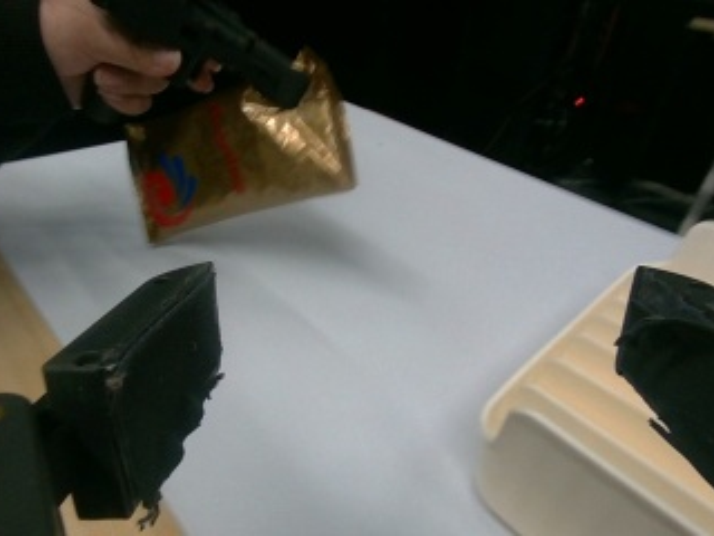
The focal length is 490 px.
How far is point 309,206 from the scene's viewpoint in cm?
48.3

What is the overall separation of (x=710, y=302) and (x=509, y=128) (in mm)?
1822

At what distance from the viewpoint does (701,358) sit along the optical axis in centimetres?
7.2

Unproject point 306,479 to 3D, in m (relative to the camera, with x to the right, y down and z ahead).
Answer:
(-0.026, 0.109, 0.252)

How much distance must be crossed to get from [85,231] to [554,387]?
39.2 cm

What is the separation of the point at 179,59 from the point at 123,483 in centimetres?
28.0

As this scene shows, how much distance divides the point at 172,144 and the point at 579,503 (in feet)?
1.133

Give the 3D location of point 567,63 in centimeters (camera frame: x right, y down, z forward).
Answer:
(81.4, -78.8, 184.0)

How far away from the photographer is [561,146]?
202.6 cm

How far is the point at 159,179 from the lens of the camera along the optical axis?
1.253 feet

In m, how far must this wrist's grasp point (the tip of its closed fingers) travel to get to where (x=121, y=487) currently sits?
0.068

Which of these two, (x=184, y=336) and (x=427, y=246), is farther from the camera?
(x=427, y=246)

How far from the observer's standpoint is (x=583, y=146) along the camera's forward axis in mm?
2156

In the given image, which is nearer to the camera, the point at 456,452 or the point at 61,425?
the point at 61,425

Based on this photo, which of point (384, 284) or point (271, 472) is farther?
point (384, 284)

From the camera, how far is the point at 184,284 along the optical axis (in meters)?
0.082

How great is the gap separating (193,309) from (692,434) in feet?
0.270

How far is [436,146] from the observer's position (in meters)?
0.634

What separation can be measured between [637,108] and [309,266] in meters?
2.149

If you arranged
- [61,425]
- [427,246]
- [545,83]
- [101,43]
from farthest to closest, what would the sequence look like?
1. [545,83]
2. [427,246]
3. [101,43]
4. [61,425]

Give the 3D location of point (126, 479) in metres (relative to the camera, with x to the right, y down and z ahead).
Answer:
(-0.031, 0.028, 0.065)

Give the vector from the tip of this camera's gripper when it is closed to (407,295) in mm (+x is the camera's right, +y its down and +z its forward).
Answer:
(28, 15, 266)

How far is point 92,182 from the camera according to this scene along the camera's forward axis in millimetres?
497

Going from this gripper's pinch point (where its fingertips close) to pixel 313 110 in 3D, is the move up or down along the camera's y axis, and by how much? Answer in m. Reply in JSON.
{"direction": "up", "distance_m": 0.110}

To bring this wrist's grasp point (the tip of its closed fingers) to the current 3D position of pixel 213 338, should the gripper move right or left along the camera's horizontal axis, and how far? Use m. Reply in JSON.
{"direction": "left", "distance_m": 0.037}

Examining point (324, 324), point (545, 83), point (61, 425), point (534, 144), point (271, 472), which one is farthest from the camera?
point (534, 144)

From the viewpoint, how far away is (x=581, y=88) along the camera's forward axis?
1.973 metres
